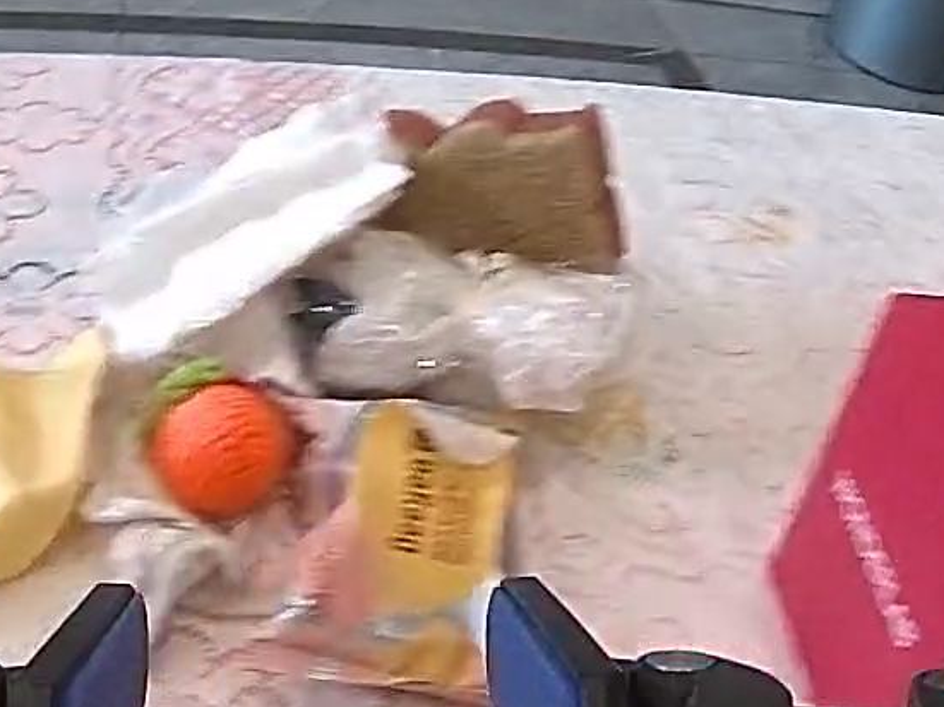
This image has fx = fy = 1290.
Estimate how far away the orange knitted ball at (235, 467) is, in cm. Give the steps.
Physical span ≈ 4.3 cm
Opposite edges: (188, 396), (263, 509)
Span in the image = √((263 - 188)² + (509 - 396)²) = 136 px
Distance = focal length × physical span / span in the image = 1290 × 4.3 / 136 = 40.8 cm
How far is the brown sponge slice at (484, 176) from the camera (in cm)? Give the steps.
Physical span ≈ 7.6 cm
Opposite edges: (411, 168), (615, 191)
Span in the image = √((615 - 411)² + (191 - 168)²) = 205 px
Distance = focal length × physical span / span in the image = 1290 × 7.6 / 205 = 47.8 cm
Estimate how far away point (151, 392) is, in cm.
42.7
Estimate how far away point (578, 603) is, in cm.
40.3
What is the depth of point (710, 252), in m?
0.578
